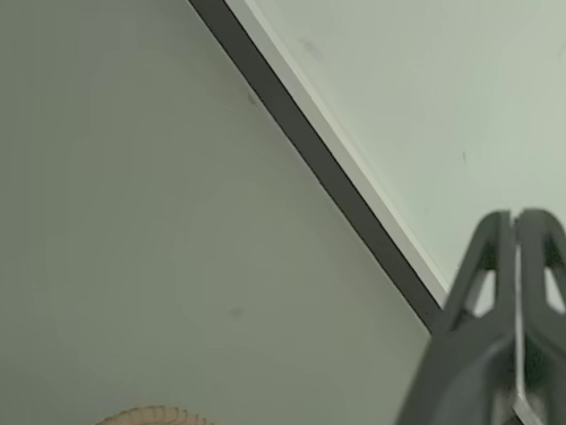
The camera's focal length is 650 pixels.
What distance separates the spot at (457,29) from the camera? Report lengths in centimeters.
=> 69.2 cm, roughly.
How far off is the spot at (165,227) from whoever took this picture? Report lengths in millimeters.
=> Roughly 693 mm from the viewpoint.
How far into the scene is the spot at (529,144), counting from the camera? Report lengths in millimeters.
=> I'd estimate 727 mm.
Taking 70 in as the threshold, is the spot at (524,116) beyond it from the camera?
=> no
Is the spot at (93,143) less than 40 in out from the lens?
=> yes
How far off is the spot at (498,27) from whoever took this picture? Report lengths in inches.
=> Maybe 26.3 in.
